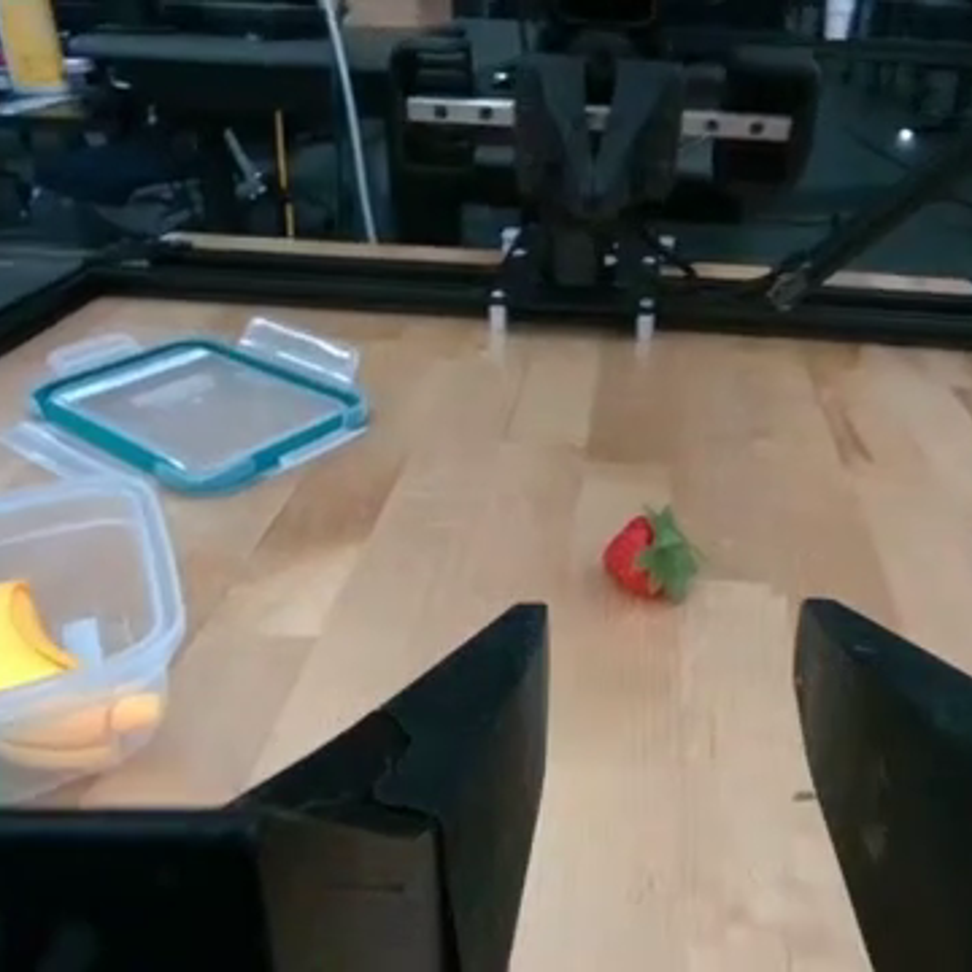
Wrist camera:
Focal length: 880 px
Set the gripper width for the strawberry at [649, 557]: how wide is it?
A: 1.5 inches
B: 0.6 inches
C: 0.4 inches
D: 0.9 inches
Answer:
A
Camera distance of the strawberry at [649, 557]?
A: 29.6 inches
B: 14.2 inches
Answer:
B
